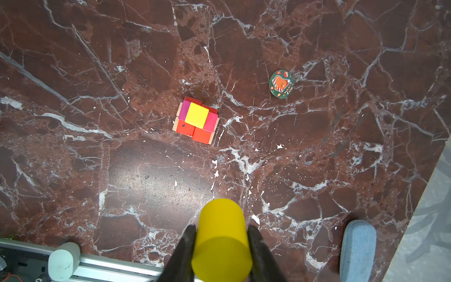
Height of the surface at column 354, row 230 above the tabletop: 2.6 cm.
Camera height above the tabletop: 31.1 cm.
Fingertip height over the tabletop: 22.6 cm.
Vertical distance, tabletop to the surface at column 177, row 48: 0.0 cm.
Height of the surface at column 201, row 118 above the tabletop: 6.5 cm.
